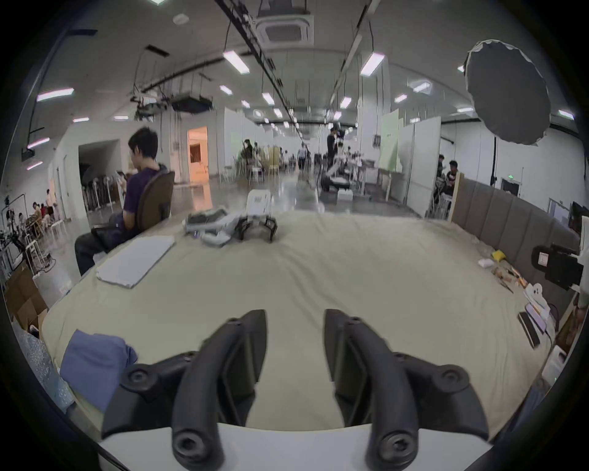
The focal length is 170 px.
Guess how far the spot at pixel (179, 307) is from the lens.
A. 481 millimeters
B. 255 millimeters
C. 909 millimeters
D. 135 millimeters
B.
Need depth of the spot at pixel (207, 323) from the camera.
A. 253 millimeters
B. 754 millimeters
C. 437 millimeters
A.
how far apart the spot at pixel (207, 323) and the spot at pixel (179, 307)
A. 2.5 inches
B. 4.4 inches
A.
